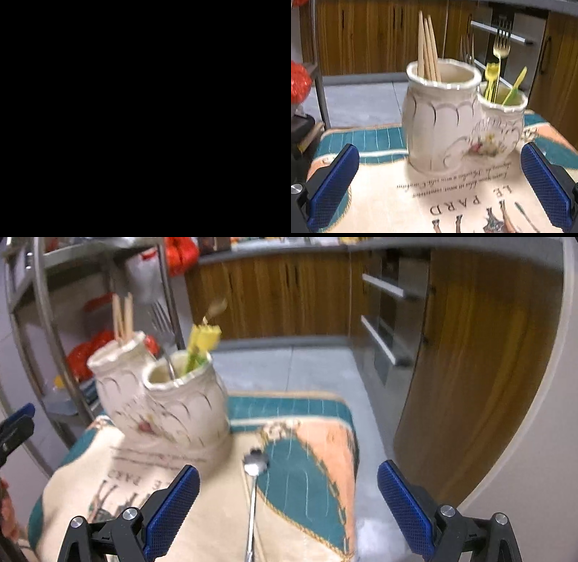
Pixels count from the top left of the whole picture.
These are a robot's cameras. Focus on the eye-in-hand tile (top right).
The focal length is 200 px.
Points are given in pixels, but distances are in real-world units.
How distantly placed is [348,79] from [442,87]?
157.5 cm

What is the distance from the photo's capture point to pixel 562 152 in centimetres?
30.6

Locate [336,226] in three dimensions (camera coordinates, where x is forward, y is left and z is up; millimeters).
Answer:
(176, 104, -121)

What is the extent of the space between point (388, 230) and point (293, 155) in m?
0.64

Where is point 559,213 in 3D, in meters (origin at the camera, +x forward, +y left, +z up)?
(0.066, -0.051, -0.043)

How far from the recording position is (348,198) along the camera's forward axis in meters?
0.21

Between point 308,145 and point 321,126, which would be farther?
point 321,126

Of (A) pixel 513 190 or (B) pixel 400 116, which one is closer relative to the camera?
(A) pixel 513 190

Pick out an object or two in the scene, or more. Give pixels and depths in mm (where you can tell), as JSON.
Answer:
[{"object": "white ceramic double holder", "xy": [440, 125], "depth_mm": 207}, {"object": "gold fork", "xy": [501, 46]}]

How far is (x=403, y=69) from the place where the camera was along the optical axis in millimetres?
1663

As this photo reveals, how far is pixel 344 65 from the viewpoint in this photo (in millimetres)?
1487

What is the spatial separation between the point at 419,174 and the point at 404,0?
1455 millimetres

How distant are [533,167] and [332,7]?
1.60 m

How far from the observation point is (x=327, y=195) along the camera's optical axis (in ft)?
0.25

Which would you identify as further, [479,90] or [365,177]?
[479,90]

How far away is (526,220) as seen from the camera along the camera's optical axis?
202 millimetres

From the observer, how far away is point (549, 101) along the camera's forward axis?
662mm

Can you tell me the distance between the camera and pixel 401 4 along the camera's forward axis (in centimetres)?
135.3
